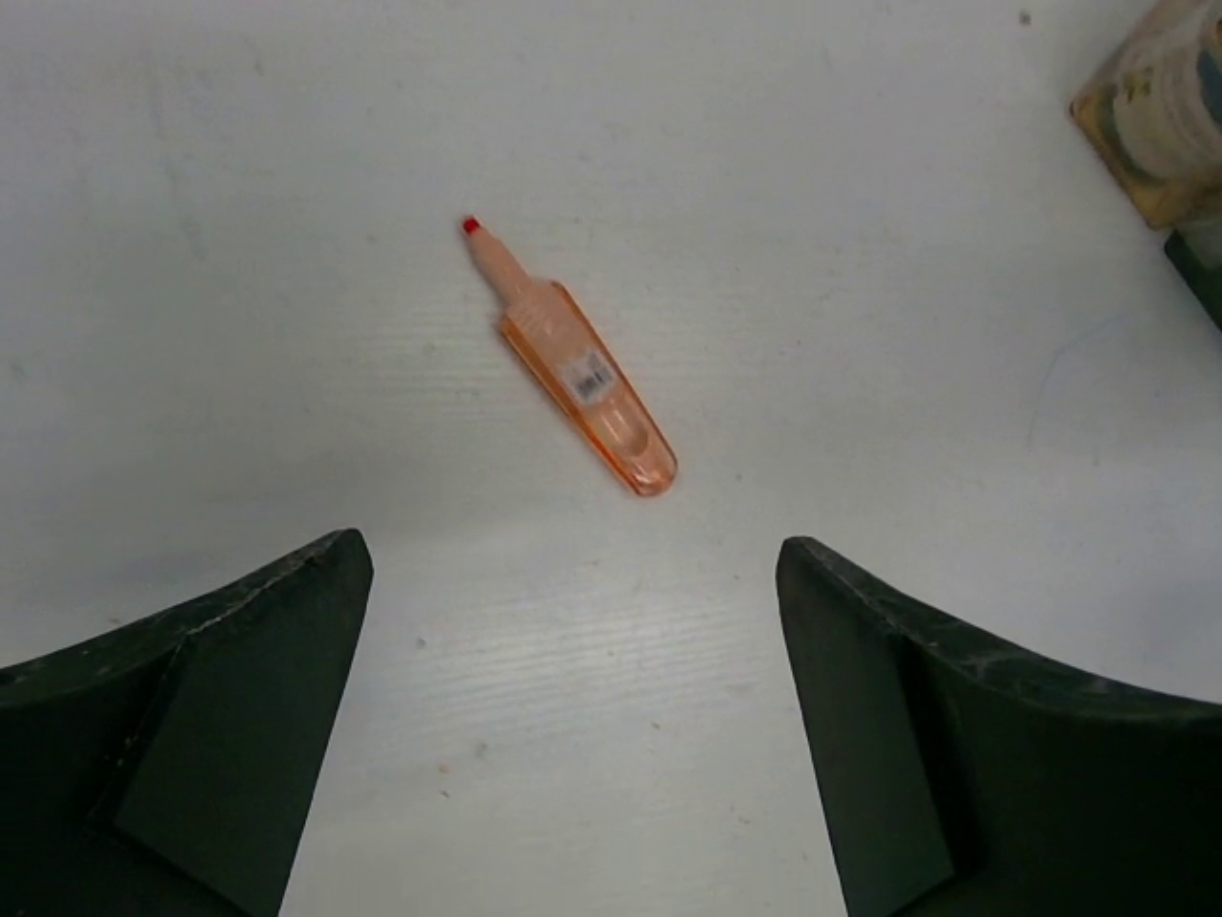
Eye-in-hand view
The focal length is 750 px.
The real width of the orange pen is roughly 25 mm.
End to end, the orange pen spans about 116 mm.
